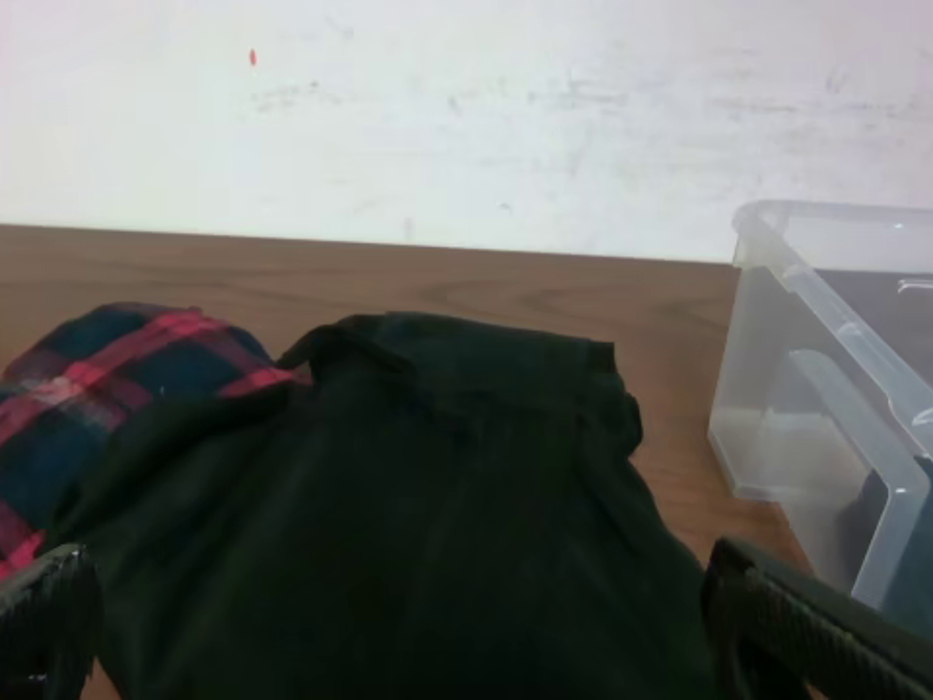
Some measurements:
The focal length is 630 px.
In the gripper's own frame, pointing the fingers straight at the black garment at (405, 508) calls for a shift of 8 millimetres to the right and 108 millimetres down.
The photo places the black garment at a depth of 272 millimetres.
